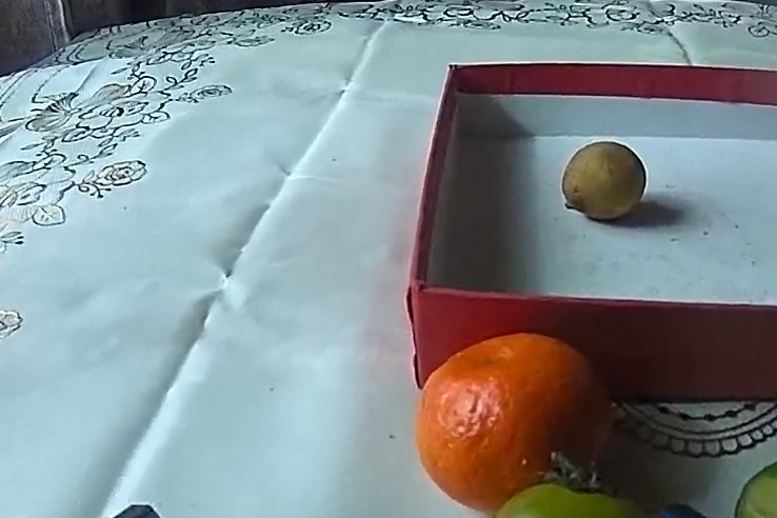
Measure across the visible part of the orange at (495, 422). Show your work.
Actual span ≈ 4.3 cm
Edge pixels: (420, 457), (598, 376)
Apparent span = √((598 - 420)² + (457 - 376)²) = 196 px
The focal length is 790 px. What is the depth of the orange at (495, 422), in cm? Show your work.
Distance = focal length · actual span / apparent span = 790 · 4.3 / 196 = 17.3 cm
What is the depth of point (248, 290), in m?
0.261
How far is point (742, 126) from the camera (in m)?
0.335
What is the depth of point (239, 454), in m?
0.199
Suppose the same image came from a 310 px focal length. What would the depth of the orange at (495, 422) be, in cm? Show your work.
Distance = focal length · actual span / apparent span = 310 · 4.3 / 196 = 6.8 cm
